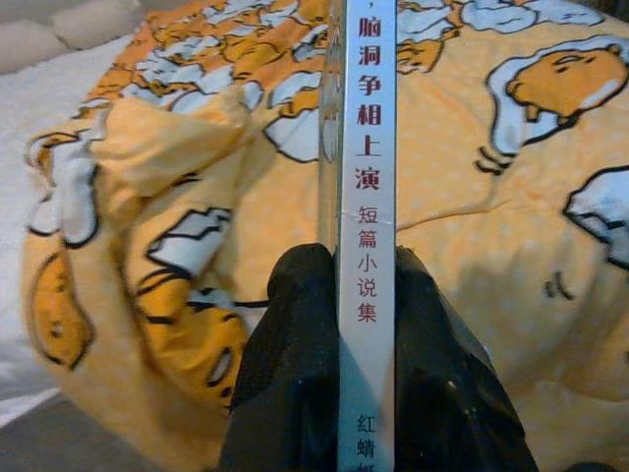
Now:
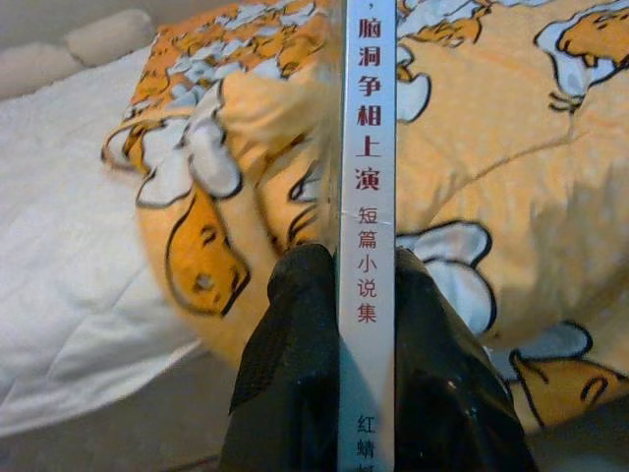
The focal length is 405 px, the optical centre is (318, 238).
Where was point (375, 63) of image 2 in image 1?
moved
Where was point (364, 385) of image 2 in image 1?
moved
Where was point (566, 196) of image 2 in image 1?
[461, 281]
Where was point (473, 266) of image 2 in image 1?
hidden
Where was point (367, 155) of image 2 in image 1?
moved
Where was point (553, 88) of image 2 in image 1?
[484, 142]
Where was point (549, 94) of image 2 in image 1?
[478, 149]
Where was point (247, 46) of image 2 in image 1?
[215, 46]
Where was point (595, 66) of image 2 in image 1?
[535, 120]
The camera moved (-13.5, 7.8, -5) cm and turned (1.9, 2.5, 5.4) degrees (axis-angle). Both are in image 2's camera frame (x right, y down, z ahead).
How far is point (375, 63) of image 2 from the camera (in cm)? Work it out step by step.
Same point in image 1: it moved, so can't triangulate
Depth ≈ 7.5 cm
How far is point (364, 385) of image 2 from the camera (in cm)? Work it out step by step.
Same point in image 1: it moved, so can't triangulate
Depth ≈ 6.5 cm
